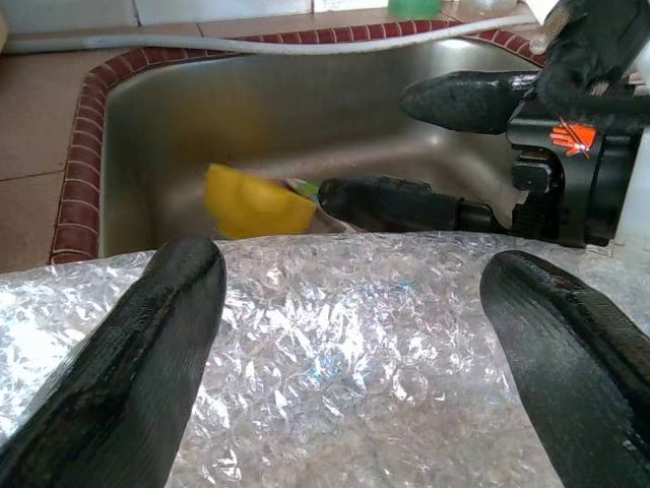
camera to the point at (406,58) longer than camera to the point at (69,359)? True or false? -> True
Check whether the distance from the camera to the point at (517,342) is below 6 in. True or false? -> True
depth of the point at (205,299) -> 3.4 in
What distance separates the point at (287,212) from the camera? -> 14.1 in
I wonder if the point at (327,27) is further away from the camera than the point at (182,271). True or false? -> True
